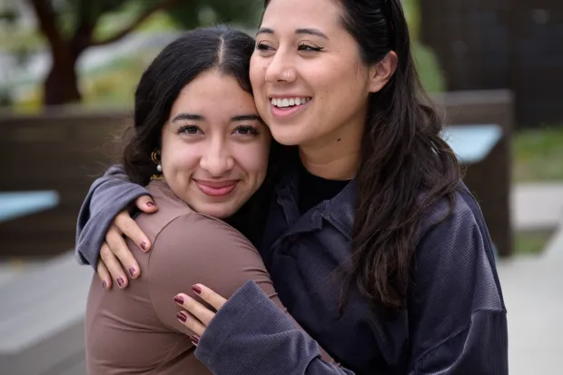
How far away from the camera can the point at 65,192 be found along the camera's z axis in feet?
20.6

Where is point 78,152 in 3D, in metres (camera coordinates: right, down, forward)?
(-1.38, -0.24, 6.21)

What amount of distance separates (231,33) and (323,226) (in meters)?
0.50

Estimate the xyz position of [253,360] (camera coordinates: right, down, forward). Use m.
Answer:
(-0.05, 0.30, 1.57)

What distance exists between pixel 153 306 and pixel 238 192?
1.14 ft

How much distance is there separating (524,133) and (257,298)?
9.61 metres

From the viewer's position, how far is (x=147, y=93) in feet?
6.38

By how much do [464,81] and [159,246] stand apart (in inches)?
380

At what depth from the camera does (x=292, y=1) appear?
5.68 feet

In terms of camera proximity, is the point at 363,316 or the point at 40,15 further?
the point at 40,15

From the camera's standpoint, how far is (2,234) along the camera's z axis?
6375mm

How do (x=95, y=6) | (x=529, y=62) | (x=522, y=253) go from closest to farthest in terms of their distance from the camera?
(x=522, y=253) → (x=95, y=6) → (x=529, y=62)

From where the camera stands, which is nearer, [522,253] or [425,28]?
[522,253]

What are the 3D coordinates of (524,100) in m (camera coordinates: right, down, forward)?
(2.90, -1.04, 10.88)

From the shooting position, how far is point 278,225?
6.25 feet

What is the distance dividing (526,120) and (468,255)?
9.70 m

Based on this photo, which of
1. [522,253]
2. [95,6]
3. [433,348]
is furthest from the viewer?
[95,6]

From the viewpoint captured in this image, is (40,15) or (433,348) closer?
(433,348)

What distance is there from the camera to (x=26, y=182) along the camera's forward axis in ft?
21.0

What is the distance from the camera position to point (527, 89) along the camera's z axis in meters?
10.9

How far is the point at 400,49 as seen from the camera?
5.95 ft

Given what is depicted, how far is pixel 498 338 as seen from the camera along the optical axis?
5.21 ft

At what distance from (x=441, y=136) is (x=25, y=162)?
4942mm
